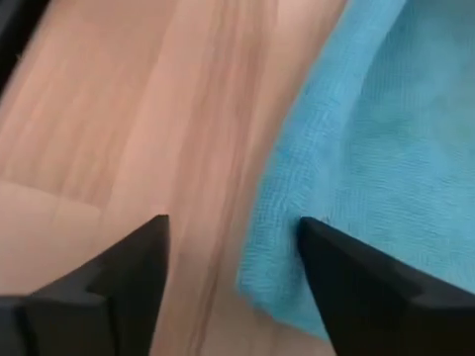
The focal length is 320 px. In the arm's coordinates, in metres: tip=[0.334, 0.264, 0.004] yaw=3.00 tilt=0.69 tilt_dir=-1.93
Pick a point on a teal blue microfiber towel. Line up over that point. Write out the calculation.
Teal blue microfiber towel: pixel (398, 162)
Where the gripper would land: (241, 233)
Offset right in the picture ≈ 0.071 m
Offset up in the picture ≈ 0.031 m
Picture right, in the arm's axes = (cos(yaw), sin(yaw)) = (cos(3.00), sin(3.00)) = (-0.990, 0.141)
Picture up, in the arm's axes = (-sin(yaw), cos(yaw)) = (-0.141, -0.990)
Move = offset right × picture right + offset up × picture up = 0.071 × (-0.990, 0.141) + 0.031 × (-0.141, -0.990) = (-0.075, -0.021) m
New position = tip + move = (0.334, 0.264) + (-0.075, -0.021) = (0.259, 0.243) m
Distance to move = √((-0.075)² + (-0.021)²) = 0.078 m
Lined up before the move (within 0.02 m)? 0.078 ≥ 0.02, so no
